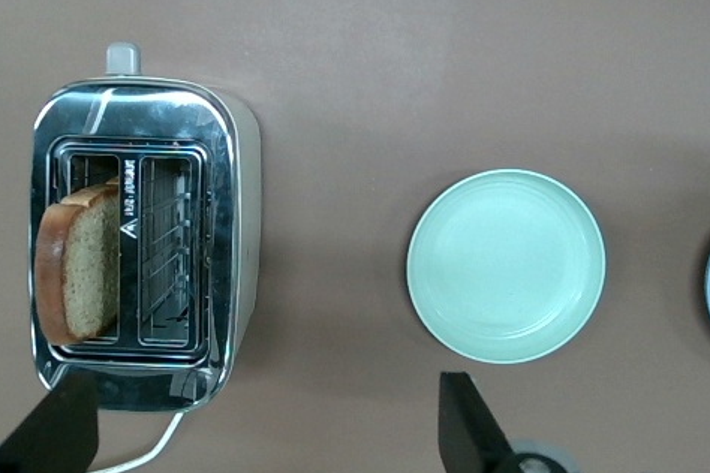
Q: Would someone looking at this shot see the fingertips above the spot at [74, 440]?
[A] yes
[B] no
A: [A] yes
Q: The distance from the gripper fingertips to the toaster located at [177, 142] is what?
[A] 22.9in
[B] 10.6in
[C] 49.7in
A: [B] 10.6in
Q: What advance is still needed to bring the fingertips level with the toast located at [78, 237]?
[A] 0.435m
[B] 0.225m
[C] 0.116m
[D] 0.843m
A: [B] 0.225m
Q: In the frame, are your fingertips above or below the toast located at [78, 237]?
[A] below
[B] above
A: [A] below
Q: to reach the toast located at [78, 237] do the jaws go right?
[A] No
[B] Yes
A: [A] No
